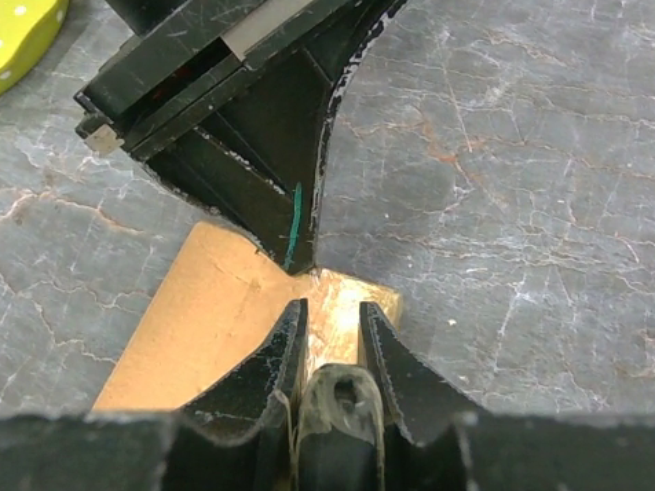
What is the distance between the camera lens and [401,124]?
0.963 ft

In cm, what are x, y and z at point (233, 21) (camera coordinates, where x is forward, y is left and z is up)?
(12.9, 2.3, 5.4)

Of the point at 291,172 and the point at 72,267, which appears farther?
the point at 72,267

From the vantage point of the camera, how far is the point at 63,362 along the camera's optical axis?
27.1 cm

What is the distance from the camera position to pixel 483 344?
245 mm

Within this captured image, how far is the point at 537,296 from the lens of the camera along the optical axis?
25.0 centimetres

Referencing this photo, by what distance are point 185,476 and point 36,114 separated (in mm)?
346

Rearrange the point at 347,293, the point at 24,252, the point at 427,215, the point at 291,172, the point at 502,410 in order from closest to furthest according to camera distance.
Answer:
1. the point at 291,172
2. the point at 347,293
3. the point at 502,410
4. the point at 427,215
5. the point at 24,252

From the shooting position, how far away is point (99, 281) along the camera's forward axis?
285 mm

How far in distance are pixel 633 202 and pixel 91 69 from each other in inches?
12.69

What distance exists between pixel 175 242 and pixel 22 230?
9.2cm

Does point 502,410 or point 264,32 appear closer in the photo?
point 264,32

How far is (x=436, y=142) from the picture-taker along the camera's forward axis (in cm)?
28.6

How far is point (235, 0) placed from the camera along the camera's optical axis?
0.13 m

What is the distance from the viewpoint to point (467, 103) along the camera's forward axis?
0.29 m

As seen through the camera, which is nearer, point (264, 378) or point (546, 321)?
point (264, 378)

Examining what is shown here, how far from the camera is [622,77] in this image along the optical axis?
28.5cm

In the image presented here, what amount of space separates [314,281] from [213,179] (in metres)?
0.06

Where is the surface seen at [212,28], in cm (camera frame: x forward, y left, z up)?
(12.9, 2.8, 5.2)

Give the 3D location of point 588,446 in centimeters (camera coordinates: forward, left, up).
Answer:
(3.3, -1.6, -1.2)

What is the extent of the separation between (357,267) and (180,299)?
8.7 cm

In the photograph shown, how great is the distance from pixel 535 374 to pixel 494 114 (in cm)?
13.8

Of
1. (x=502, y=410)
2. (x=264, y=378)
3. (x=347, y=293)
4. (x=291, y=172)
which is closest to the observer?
(x=264, y=378)
